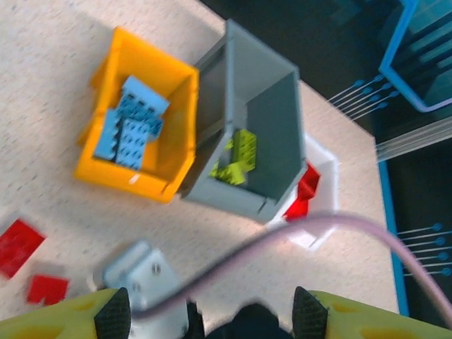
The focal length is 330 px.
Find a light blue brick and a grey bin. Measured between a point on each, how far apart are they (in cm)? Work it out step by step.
Light blue brick: pixel (134, 132), depth ≈ 39.8 cm
Grey bin: pixel (250, 86), depth ≈ 56.9 cm
Difference in the image plane ≈ 19.6 cm
Depth difference = 56.9 − 39.8 = 17.1 cm
Total distance = √(difference in the image plane² + depth difference²) = √(19.6² + 17.1²) = 26.0 cm
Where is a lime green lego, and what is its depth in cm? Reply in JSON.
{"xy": [244, 153], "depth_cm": 53.2}
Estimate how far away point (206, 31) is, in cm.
60.9
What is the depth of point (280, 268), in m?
0.543
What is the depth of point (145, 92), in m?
0.431
